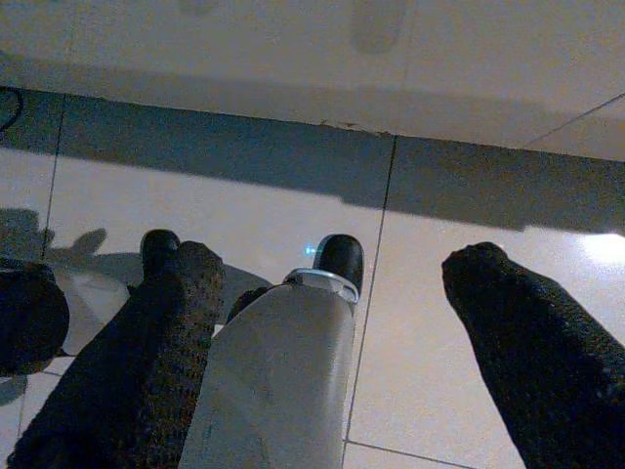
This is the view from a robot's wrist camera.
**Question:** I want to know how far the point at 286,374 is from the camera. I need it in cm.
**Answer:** 15.1cm.

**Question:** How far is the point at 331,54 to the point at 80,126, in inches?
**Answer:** 21.1in.

